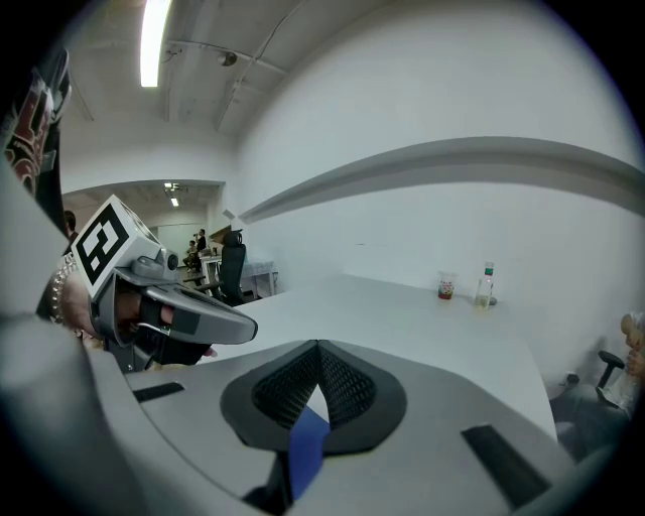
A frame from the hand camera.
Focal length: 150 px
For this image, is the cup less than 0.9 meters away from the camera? Yep.
